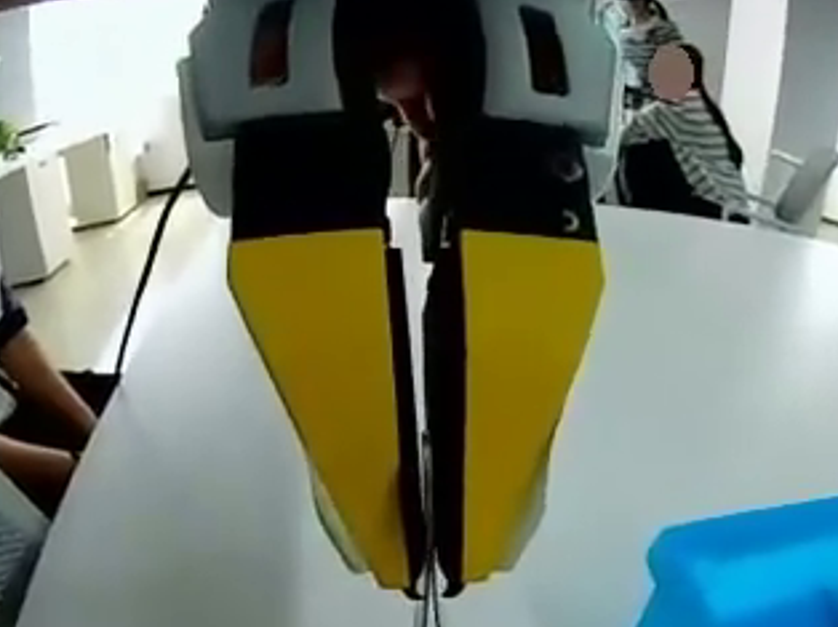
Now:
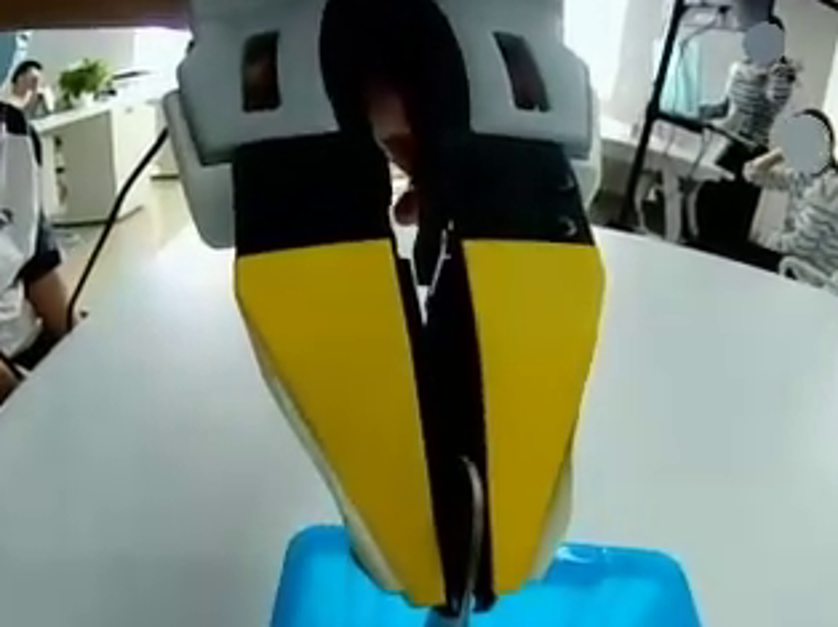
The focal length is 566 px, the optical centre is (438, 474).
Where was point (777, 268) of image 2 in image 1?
[723, 216]
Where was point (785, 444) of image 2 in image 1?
out of view
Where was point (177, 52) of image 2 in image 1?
[79, 98]
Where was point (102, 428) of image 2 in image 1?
[228, 481]
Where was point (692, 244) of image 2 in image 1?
[639, 205]
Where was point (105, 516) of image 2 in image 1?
[295, 583]
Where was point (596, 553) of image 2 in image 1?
out of view
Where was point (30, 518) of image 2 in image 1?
[190, 608]
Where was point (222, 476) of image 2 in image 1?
hidden
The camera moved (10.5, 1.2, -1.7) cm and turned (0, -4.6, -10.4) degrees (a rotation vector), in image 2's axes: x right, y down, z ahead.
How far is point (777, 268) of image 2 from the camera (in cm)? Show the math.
In image 1: (723, 216)
Lens distortion: too large to triangulate
Depth ≈ 166.8 cm
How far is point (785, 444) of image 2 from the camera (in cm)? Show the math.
In image 1: out of view, so can't triangulate
Depth ≈ 32.6 cm
